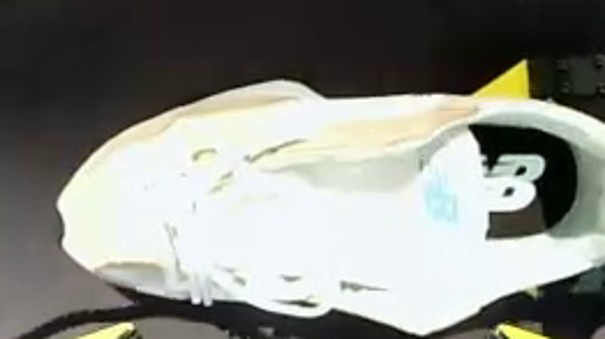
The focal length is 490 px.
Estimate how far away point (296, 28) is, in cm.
27.1
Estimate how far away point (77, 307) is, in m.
0.281
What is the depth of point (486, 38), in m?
0.272
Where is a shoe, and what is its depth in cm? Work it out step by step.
Pixel: (400, 213)
Opposite edges: (350, 312), (367, 100)
Apparent size = √((367 − 350)² + (312 − 100)²) = 213 px
Real size ≈ 8.4 cm
Depth = focal length × real size / apparent size = 490 × 8.4 / 213 = 19.3 cm
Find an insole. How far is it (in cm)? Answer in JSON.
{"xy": [529, 162], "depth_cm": 23.1}
